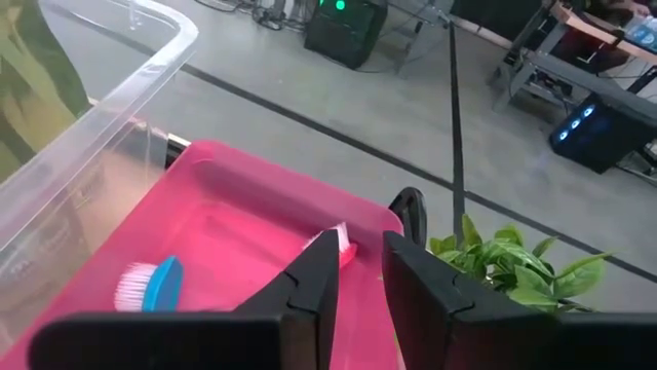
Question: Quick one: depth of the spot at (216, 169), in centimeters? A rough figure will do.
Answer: Depth: 31 centimeters.

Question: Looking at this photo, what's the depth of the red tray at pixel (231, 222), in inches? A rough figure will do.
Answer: 12 inches.

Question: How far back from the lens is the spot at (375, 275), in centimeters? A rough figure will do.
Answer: Its depth is about 31 centimeters.

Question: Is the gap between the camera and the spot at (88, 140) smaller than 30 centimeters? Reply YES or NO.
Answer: YES

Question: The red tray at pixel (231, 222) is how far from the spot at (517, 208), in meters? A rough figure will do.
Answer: It's about 2.12 meters.

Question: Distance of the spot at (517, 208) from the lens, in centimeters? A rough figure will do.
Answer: Roughly 202 centimeters.

